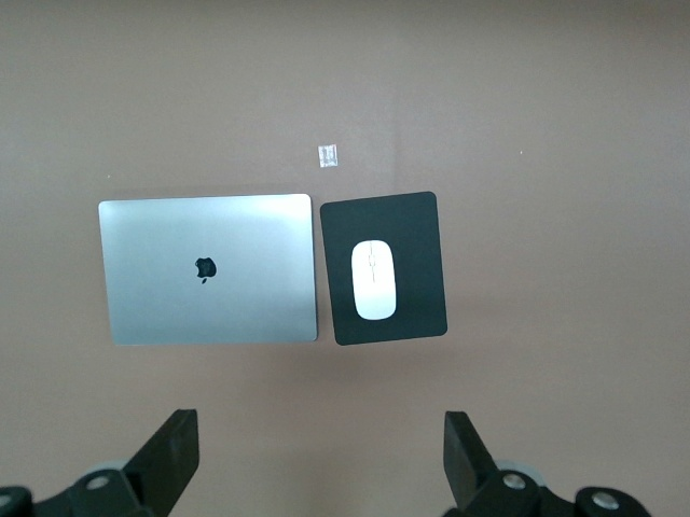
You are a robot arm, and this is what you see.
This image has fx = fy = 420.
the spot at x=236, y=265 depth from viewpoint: 0.59 m.
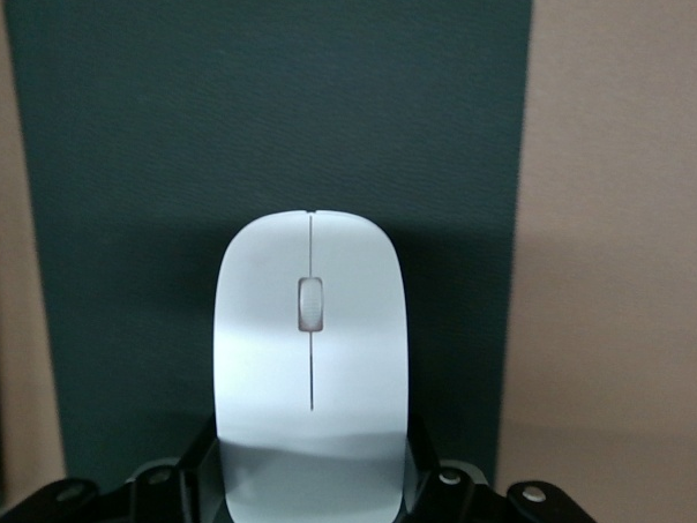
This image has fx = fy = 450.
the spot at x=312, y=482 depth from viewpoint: 0.13 m.
